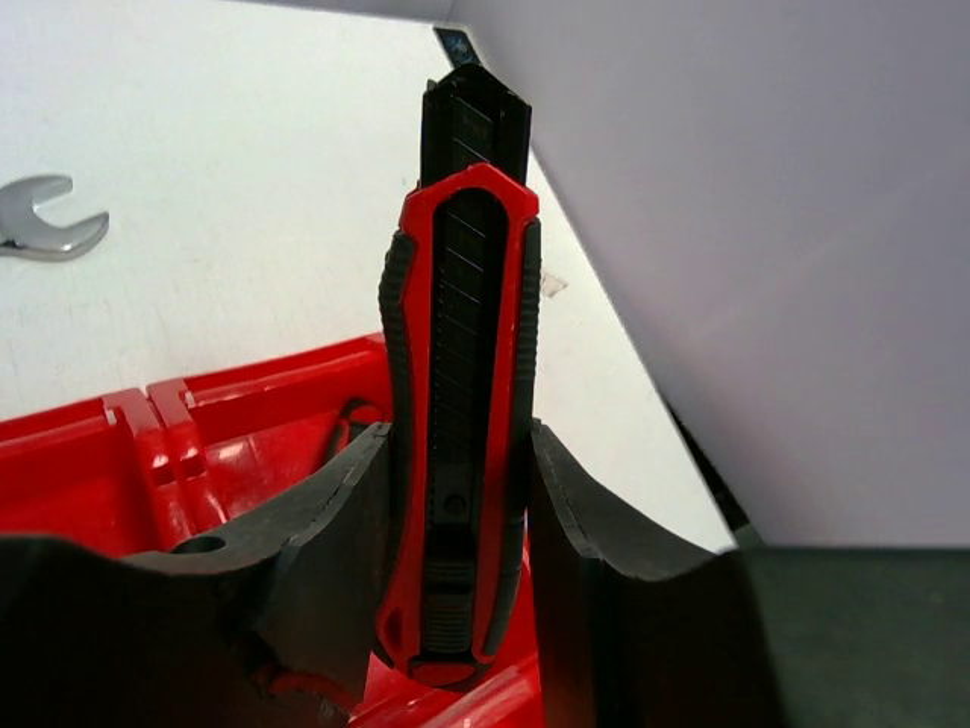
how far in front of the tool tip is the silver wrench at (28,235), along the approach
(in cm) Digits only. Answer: 15.2
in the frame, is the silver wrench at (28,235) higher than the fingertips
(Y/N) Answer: Y.
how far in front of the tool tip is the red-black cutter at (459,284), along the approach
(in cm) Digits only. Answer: 0.8
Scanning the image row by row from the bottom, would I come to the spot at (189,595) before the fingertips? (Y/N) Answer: Y.
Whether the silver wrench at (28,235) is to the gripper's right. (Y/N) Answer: N.
